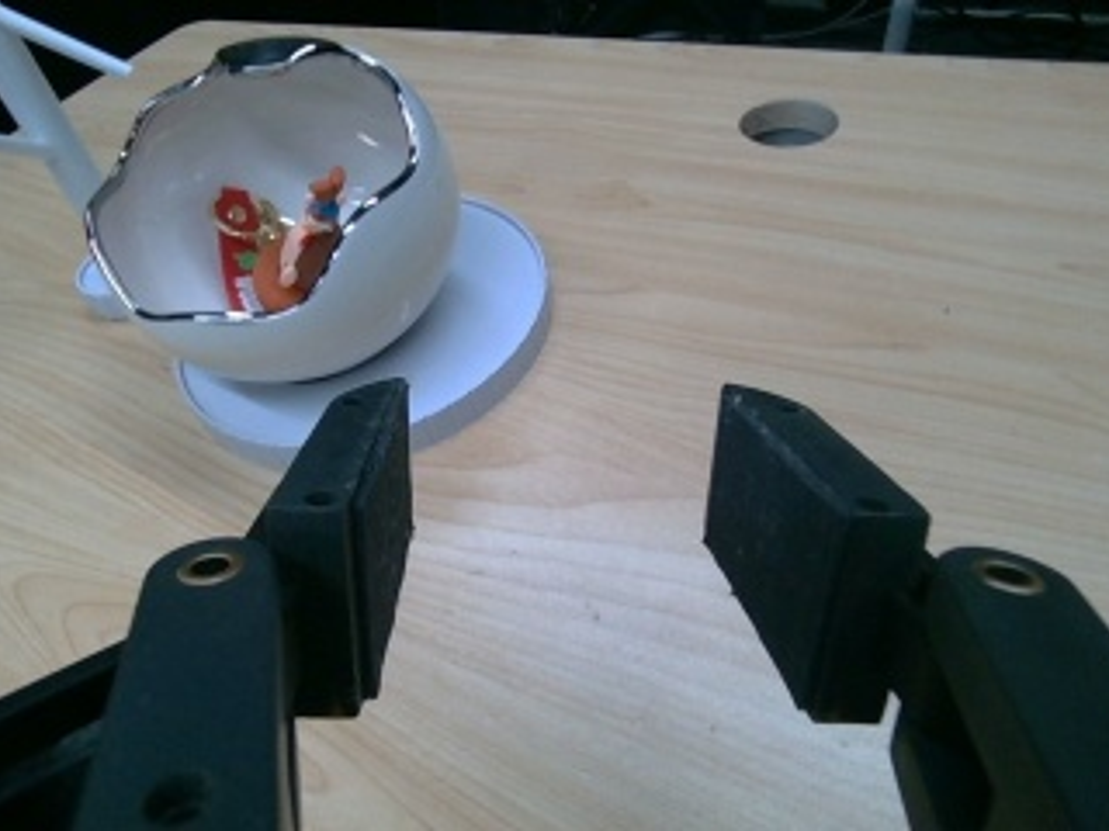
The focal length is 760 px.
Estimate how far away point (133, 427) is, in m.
0.33
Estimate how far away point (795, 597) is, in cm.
8.3
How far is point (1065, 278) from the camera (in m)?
0.29
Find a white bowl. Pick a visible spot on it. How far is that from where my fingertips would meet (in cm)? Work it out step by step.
Where the fingertips would meet: at (560, 459), depth ≈ 11.2 cm
White bowl: at (296, 109), depth ≈ 31.2 cm
Forward = object depth − fingertip depth = 31.2 − 11.2 = 20.0 cm
Right of the fingertips ≈ -9.4 cm
Down from the fingertips ≈ -13.4 cm
Distance = √(forward² + right² + down²) = √(20.0² + (-9.4)² + (-13.4)²) = 25.8 cm
